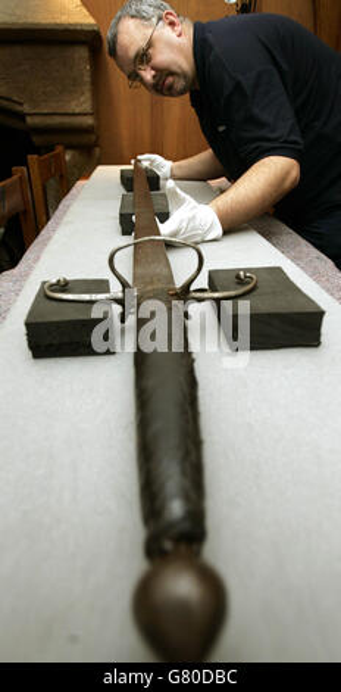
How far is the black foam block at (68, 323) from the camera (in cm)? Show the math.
Edge pixels: (25, 319), (102, 319)
True size ≈ 11.2 cm
Apparent size = 102 - 25 = 77 px
Focal length ≈ 410 px
Distance = focal length · true size / apparent size = 410 · 11.2 / 77 = 59.6 cm
